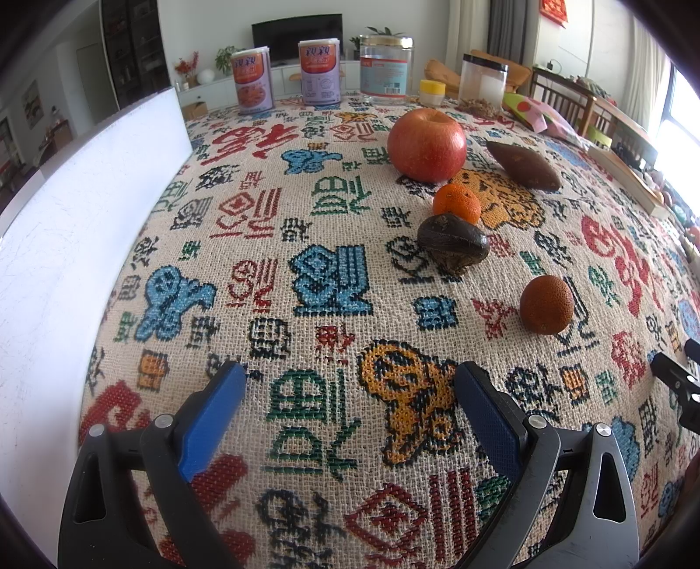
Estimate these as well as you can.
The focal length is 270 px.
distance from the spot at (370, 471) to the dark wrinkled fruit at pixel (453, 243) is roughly 112 millimeters
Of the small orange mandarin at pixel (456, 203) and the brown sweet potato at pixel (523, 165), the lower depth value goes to the small orange mandarin.
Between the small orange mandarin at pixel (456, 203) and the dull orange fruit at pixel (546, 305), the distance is 84 millimeters.
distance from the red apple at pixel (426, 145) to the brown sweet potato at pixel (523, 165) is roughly 113 millimeters
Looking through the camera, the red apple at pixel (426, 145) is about 172 millimeters away.
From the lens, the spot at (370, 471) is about 88 millimeters away.
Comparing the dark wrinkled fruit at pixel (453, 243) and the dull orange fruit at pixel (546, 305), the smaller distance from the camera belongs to the dull orange fruit.
